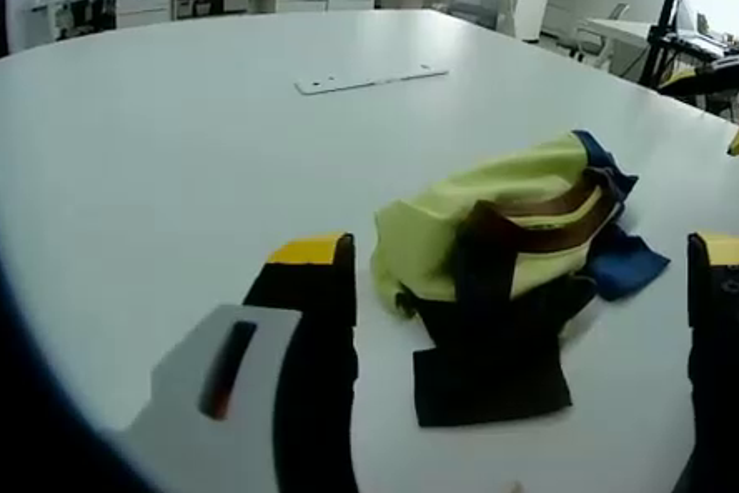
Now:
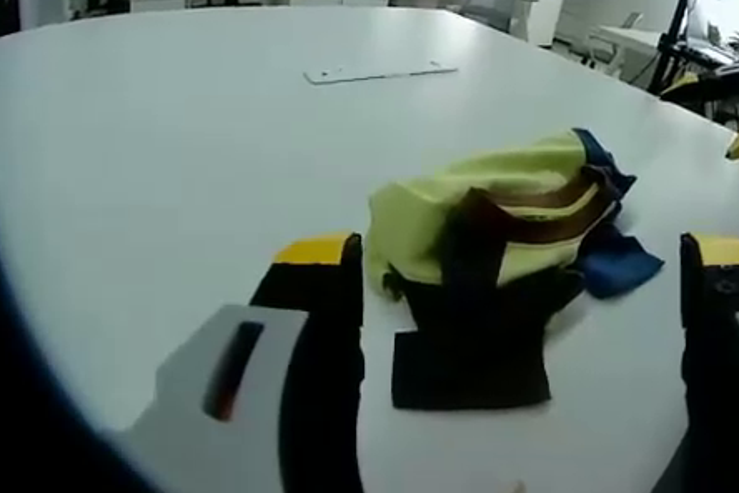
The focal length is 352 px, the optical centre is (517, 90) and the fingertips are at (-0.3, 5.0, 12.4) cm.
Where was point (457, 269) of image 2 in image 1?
[470, 284]
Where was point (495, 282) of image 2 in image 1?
[508, 294]
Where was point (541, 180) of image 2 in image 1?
[546, 187]
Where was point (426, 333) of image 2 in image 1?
[443, 350]
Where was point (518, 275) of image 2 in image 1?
[530, 286]
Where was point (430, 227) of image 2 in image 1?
[439, 243]
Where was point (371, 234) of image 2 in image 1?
[379, 252]
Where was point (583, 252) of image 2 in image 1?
[591, 256]
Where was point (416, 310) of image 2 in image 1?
[432, 328]
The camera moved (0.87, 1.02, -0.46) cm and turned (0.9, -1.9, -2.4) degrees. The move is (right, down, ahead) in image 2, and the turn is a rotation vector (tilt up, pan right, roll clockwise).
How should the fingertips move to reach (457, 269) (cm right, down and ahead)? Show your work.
In image 1: (470, 284)
Lens distortion: too large to triangulate
Estimated depth ≈ 18.7 cm
Right of the camera ≈ -3.6 cm
Down from the camera ≈ 10.6 cm
Offset = (right, down, depth) - fingertips = (-3.6, 10.6, 18.7) - (-0.3, 5.0, 12.4) = (-3.3, 5.6, 6.3) cm
Would closing now pinch that exact spot? no
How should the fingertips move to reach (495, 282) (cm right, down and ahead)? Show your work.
In image 1: (508, 294)
Lens distortion: too large to triangulate
Estimated depth ≈ 18.9 cm
Right of the camera ≈ -1.3 cm
Down from the camera ≈ 11.6 cm
Offset = (right, down, depth) - fingertips = (-1.3, 11.6, 18.9) - (-0.3, 5.0, 12.4) = (-1.0, 6.6, 6.5) cm
Would closing now pinch that exact spot? no
